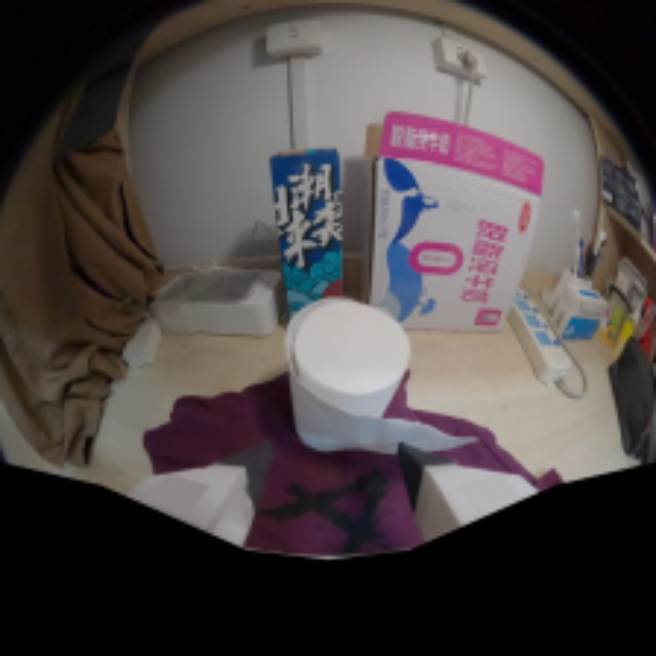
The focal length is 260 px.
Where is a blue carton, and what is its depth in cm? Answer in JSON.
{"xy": [308, 232], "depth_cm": 25.8}
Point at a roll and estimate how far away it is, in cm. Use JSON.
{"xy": [347, 373], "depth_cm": 14.9}
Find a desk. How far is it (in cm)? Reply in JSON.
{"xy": [470, 388], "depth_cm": 26.9}
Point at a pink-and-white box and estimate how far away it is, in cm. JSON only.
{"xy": [452, 241], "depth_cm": 25.7}
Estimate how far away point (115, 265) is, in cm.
23.0
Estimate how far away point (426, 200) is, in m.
0.231
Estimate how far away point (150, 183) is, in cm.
35.9
